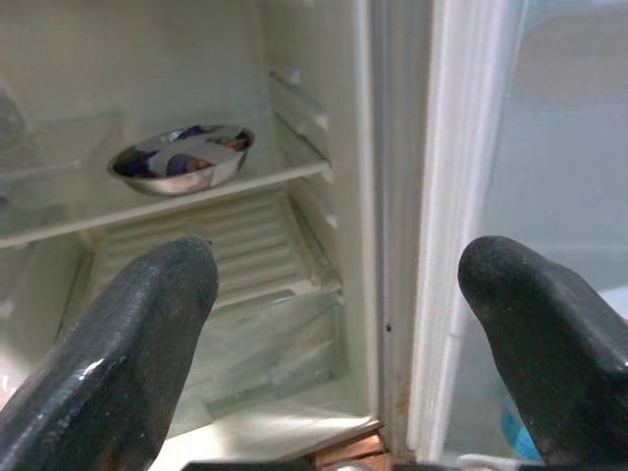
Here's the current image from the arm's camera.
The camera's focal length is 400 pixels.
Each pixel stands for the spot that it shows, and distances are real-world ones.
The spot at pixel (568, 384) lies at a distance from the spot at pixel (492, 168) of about 186 mm.
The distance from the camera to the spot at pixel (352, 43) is 320 mm.
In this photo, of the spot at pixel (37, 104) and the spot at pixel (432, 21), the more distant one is the spot at pixel (37, 104).
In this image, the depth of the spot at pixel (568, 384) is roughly 65 mm.
